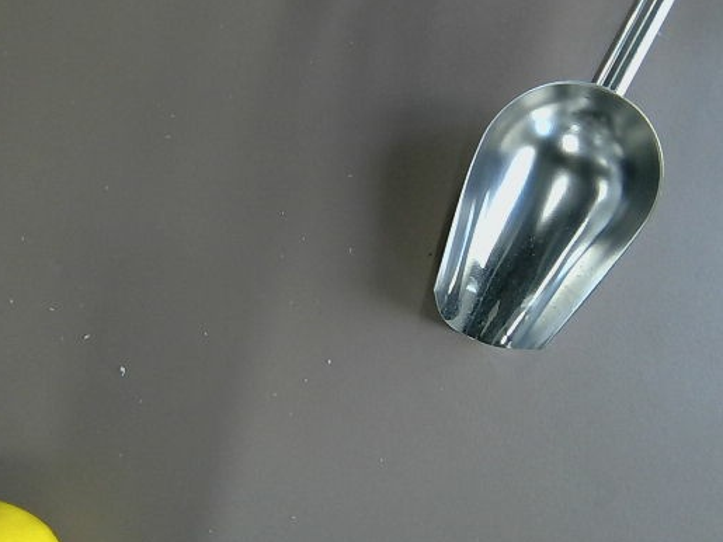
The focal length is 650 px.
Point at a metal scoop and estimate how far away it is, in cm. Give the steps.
Position in the image: (546, 230)
Edge pixels: (511, 102), (661, 165)
Span in pixels = sqrt((661 - 511)^2 + (165 - 102)^2) = 163 px
Actual span ≈ 8.2 cm
Distance from the camera = focal length * actual span / span in pixels = 650 * 8.2 / 163 = 32.7 cm
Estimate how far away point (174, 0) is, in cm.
37.1
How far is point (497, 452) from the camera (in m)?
0.36
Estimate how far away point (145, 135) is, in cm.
36.5
